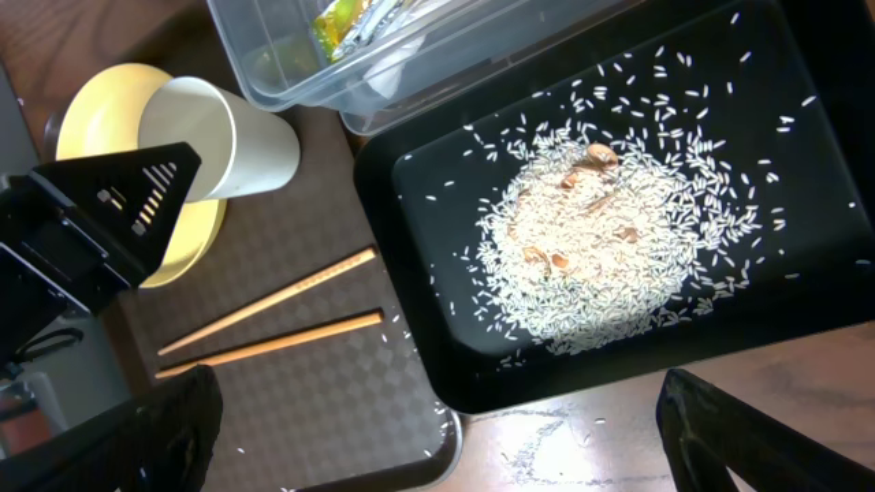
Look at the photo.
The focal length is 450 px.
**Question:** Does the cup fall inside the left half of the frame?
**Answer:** Yes.

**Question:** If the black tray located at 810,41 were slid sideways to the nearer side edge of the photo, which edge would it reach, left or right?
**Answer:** Right.

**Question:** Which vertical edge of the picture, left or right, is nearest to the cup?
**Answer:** Left.

